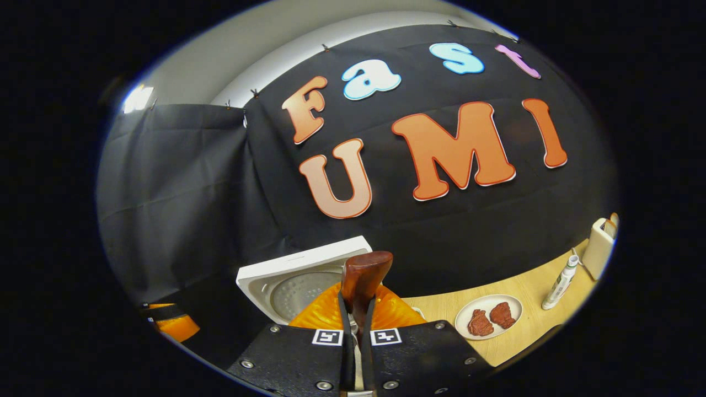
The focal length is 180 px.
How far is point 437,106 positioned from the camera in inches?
18.24

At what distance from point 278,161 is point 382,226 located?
61.2 centimetres

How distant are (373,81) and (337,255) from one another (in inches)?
27.07

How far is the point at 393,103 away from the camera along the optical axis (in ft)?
1.717

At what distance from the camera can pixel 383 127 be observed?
0.560 m

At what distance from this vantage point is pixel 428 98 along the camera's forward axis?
0.466m

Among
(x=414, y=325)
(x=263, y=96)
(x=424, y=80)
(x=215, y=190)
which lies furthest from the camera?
(x=263, y=96)

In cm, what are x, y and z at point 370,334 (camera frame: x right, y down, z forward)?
(0.7, 7.0, 5.9)

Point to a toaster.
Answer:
[600,248]

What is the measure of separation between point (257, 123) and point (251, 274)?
98.4 centimetres

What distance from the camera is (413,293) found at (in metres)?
0.652

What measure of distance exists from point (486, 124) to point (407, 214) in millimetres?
464

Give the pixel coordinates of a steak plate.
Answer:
[483,323]

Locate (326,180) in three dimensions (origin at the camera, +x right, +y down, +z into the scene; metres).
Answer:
(-0.120, -0.104, 0.711)

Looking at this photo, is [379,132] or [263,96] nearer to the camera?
[379,132]

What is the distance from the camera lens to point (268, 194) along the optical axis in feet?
2.785

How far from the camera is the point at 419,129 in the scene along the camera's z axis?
19.98 inches

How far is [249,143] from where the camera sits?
0.848 m

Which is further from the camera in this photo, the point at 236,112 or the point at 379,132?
the point at 236,112
